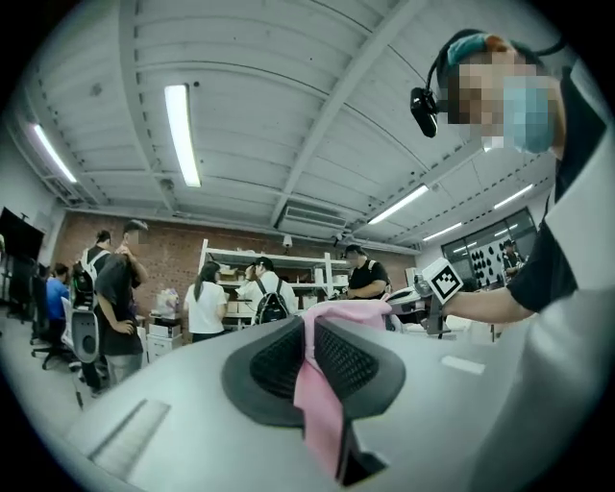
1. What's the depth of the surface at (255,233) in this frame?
284.5 centimeters
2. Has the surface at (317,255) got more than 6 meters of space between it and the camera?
no
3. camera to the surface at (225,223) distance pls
254.3 centimeters
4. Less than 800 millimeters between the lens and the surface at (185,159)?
no
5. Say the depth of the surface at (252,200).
244.7 centimeters
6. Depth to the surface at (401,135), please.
131.9 centimeters
